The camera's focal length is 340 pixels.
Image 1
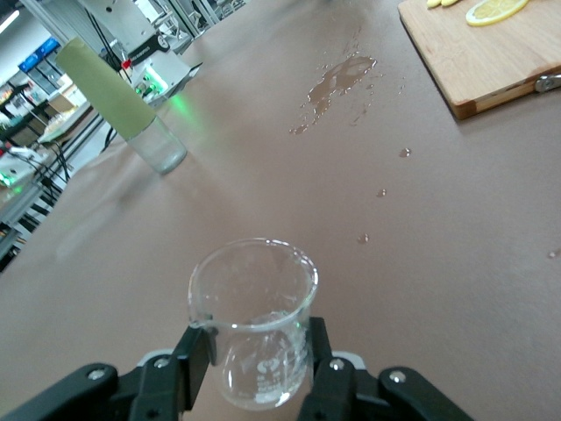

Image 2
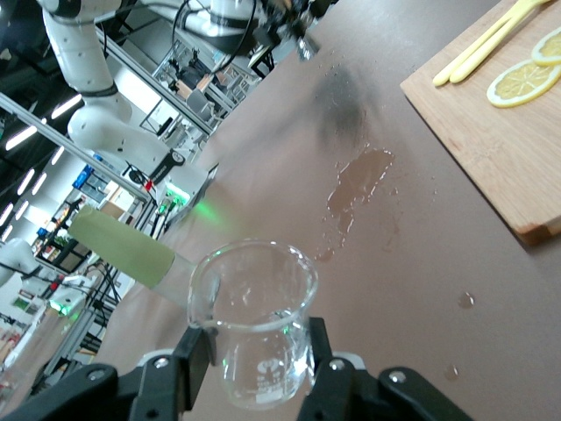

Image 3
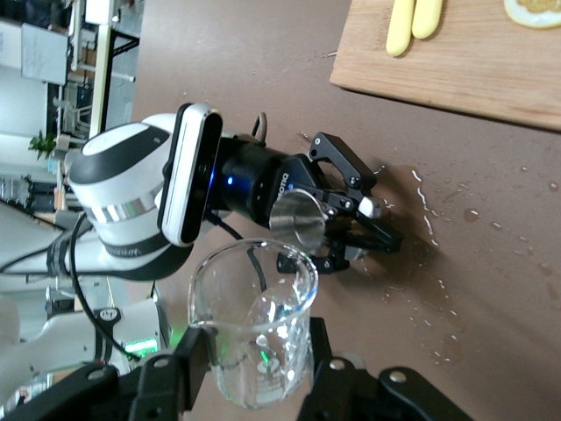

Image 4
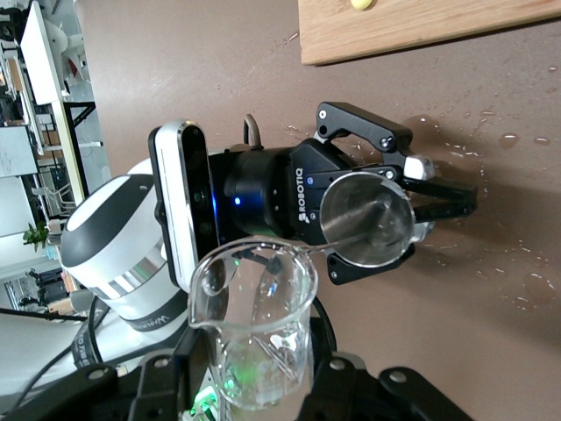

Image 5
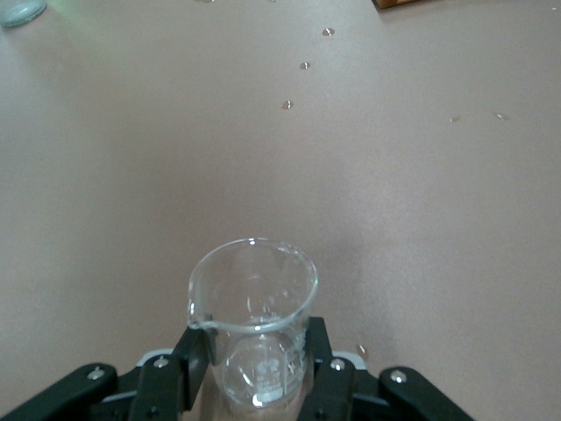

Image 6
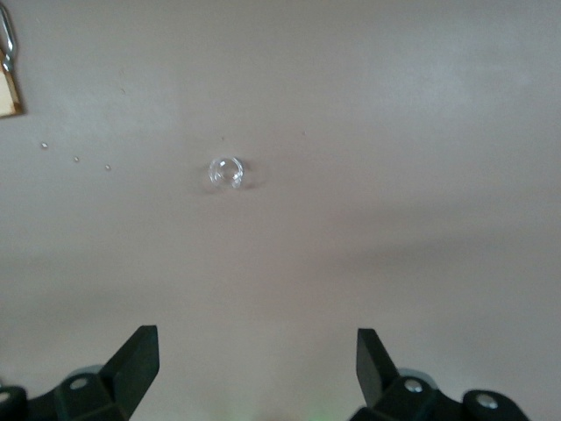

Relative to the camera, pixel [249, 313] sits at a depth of 61 centimeters.
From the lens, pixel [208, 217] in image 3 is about 29 centimeters away.
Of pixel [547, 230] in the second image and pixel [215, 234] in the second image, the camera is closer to pixel [547, 230] in the second image.
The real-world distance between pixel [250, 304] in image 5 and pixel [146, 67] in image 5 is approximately 28 centimeters.
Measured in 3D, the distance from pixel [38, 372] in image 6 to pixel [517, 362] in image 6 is 90 centimeters.
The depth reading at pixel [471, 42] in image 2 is 41 centimeters.
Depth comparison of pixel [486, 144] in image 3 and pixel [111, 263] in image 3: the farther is pixel [111, 263] in image 3.
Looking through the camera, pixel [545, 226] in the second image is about 22 centimeters away.
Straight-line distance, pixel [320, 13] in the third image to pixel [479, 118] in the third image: 25 centimeters.
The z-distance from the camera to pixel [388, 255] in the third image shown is 31 centimeters.
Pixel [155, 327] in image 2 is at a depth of 66 centimeters.
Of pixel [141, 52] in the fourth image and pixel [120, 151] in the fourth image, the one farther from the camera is pixel [120, 151] in the fourth image.
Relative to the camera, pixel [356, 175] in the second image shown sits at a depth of 46 centimeters.
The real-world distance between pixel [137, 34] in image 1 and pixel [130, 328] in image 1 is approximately 87 centimeters.
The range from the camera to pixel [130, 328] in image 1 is 36 centimeters.
